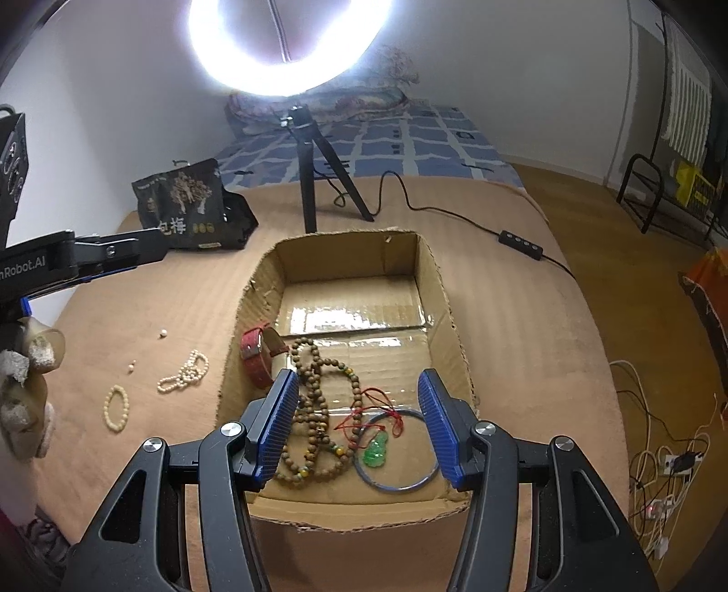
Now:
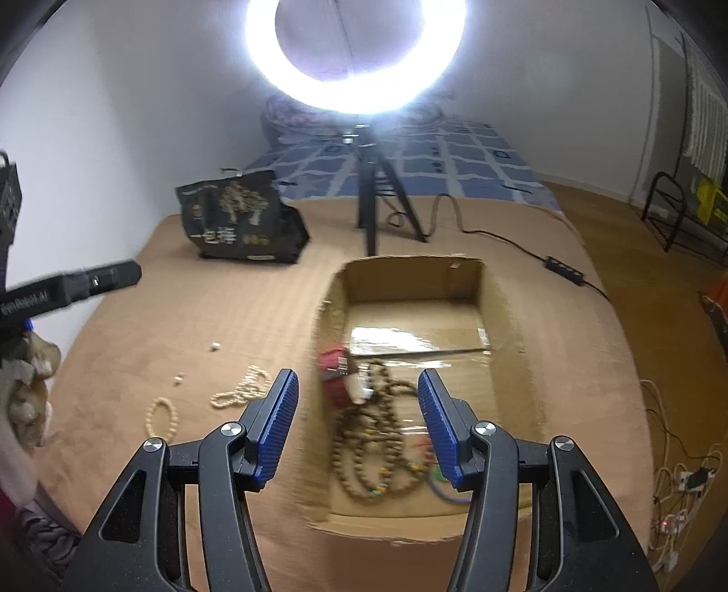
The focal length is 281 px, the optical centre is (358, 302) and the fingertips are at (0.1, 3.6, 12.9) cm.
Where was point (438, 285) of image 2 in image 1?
[375, 262]
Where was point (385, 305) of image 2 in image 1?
[321, 285]
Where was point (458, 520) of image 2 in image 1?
[390, 510]
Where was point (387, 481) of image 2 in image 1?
[310, 464]
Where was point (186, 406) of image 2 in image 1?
[136, 393]
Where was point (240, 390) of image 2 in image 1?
[181, 374]
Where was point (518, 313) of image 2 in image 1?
[462, 288]
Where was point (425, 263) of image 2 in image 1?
[357, 239]
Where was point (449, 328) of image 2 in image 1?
[385, 305]
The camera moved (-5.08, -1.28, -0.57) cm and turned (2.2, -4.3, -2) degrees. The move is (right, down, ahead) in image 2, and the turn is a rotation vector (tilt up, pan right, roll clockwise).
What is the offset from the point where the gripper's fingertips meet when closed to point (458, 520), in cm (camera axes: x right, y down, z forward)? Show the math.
Same point in image 1: (390, 510)
Lens distortion: too large to triangulate
Estimated depth ≈ 16.0 cm
Right of the camera ≈ 7.9 cm
Down from the camera ≈ 17.1 cm
Offset = (right, down, depth) - fingertips = (7.9, 17.1, 16.0) - (0.1, 3.6, 12.9) = (7.8, 13.5, 3.1) cm
Between the fingers? no
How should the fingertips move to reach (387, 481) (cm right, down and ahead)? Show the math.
Same point in image 1: (310, 464)
Lens distortion: too large to triangulate
Estimated depth ≈ 19.2 cm
Right of the camera ≈ 2.4 cm
Down from the camera ≈ 14.4 cm
Offset = (right, down, depth) - fingertips = (2.4, 14.4, 19.2) - (0.1, 3.6, 12.9) = (2.3, 10.8, 6.3) cm
Between the fingers? no
